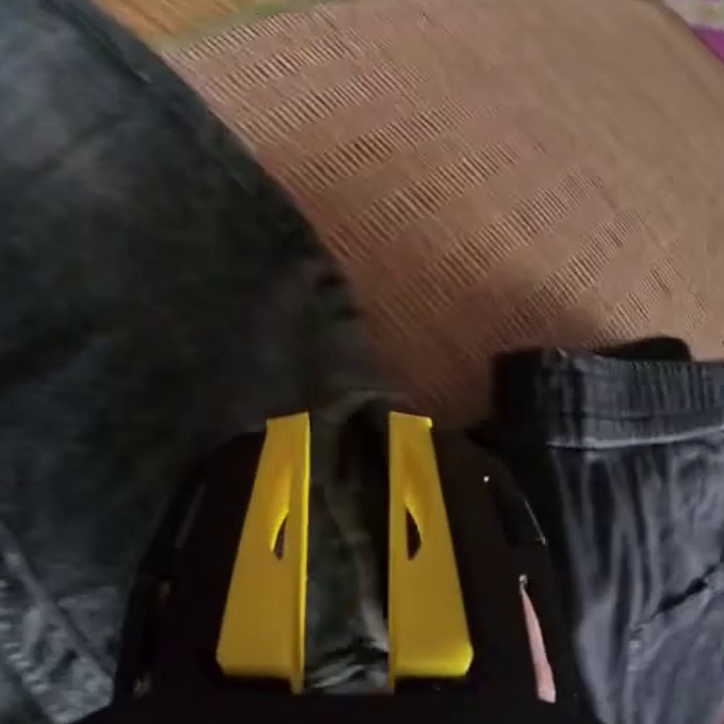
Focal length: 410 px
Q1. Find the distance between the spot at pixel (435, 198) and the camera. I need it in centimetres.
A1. 35.1

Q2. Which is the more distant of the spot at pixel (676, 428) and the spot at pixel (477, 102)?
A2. spot at pixel (477, 102)

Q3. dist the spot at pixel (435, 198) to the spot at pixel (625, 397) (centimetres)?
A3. 22.8

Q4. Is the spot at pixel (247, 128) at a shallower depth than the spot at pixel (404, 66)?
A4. yes

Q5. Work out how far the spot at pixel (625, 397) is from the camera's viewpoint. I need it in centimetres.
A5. 21.5

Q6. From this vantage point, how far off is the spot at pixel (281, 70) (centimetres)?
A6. 36.0

